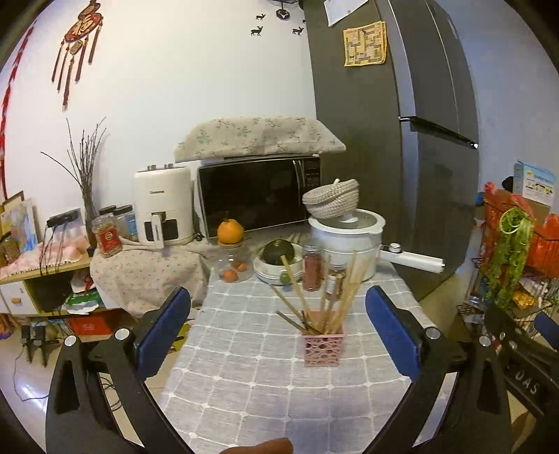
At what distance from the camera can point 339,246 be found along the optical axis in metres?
0.567

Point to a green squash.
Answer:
[278,260]

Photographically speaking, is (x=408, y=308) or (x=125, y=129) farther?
(x=125, y=129)

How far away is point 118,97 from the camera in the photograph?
26.37 inches

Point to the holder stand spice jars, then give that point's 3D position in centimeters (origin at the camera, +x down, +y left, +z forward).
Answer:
[311, 267], at (10.8, -8.9, 58.3)

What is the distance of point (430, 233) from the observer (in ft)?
2.314

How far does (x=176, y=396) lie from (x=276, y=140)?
2.511 feet

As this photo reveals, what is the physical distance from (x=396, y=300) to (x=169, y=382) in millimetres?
593

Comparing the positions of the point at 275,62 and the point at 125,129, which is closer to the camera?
the point at 125,129

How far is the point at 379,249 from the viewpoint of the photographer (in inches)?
23.08

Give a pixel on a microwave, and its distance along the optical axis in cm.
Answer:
[258,196], 74.0 cm

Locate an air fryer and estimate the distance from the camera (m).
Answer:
[162,210], 0.679 m

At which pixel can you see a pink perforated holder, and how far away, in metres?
(322, 348), 0.341 metres

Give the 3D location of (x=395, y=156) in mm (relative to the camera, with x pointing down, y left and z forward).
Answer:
(-254, -408, 647)

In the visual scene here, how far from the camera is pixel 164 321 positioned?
78 mm

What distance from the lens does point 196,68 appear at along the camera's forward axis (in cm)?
77.5

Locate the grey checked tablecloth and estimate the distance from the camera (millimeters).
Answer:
(251, 367), 369 millimeters

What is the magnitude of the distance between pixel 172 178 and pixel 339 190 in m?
0.556

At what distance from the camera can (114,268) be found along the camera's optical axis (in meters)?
0.615

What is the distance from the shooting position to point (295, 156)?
746 millimetres

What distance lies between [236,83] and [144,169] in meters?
0.606

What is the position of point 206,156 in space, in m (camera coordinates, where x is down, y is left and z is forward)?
(-0.217, 0.219, 0.599)
